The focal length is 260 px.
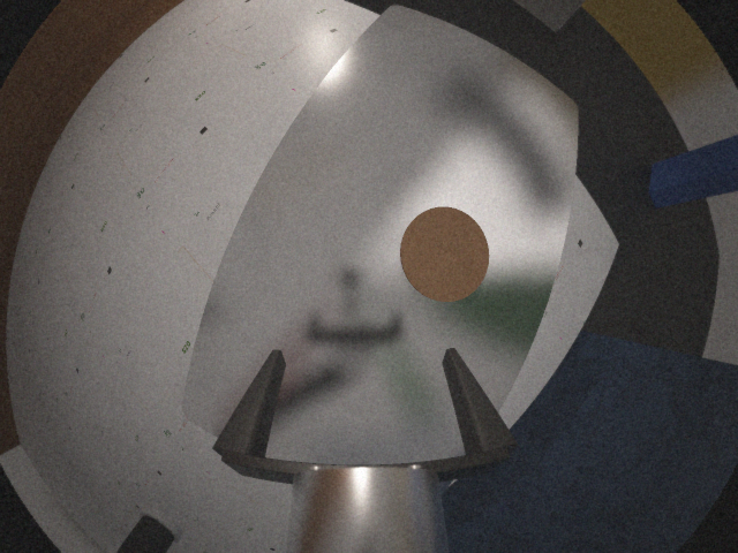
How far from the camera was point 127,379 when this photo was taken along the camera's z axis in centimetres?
20.1

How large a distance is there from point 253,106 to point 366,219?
17.8cm

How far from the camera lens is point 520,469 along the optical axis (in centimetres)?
39.0

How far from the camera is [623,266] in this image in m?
0.998

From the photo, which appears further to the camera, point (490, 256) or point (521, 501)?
point (521, 501)

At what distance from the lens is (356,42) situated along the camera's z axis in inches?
8.65

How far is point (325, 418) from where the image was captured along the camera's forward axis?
0.218m

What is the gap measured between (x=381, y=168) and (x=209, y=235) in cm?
17.4

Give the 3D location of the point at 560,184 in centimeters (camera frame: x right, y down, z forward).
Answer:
(23.2, -11.1, 23.7)

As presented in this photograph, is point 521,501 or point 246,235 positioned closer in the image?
point 246,235

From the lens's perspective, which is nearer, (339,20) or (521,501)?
(339,20)

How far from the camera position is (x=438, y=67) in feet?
0.743

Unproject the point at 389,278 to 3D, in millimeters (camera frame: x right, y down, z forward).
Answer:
(17, 2, 222)

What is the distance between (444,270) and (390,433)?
6.63 inches

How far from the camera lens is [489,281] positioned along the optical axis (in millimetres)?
229

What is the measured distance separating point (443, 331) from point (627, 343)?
54.8 cm

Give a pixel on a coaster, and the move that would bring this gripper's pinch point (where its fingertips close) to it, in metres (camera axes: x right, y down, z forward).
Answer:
(444, 254), offset (0.070, -0.068, 0.079)

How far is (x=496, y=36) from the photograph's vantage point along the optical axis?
94.6 centimetres
